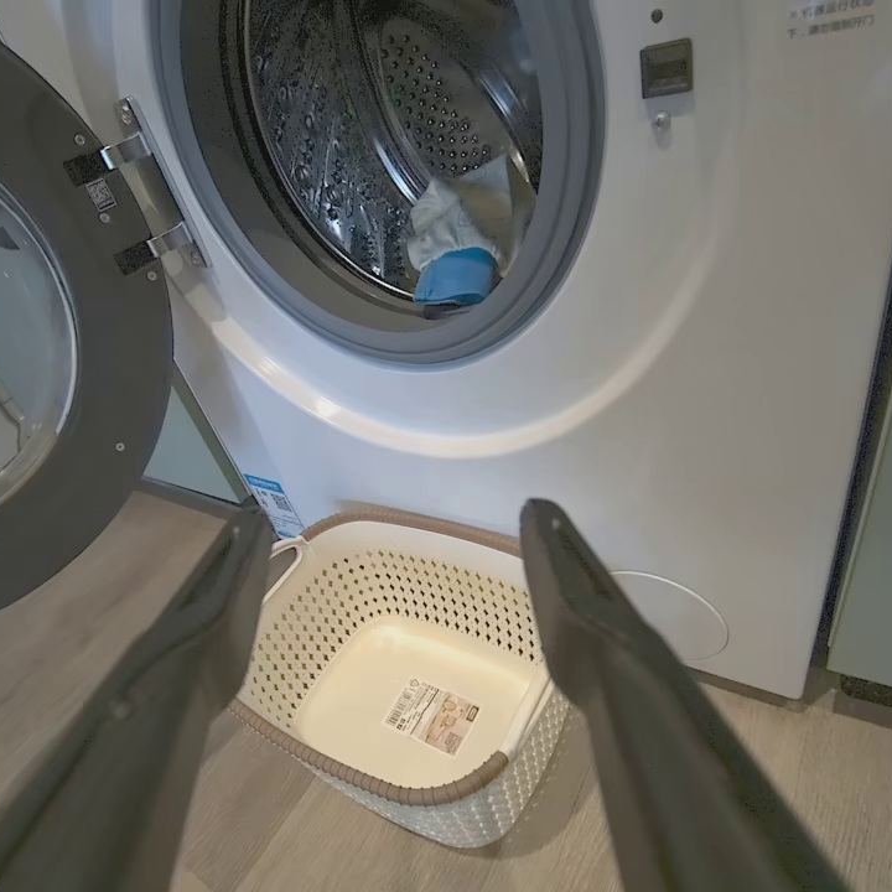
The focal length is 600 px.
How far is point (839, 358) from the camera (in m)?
0.282
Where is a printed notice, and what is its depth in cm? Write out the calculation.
Pixel: (430, 716)
Edges: (398, 697), (468, 732)
Size in pixels = √((468 - 398)² + (732 - 697)²) = 78 px
True size ≈ 7.4 cm
Depth = focal length × true size / size in pixels = 600 × 7.4 / 78 = 56.9 cm
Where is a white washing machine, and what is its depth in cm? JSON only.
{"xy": [639, 392], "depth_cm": 35.5}
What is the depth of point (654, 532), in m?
0.422
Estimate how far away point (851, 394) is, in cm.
28.9
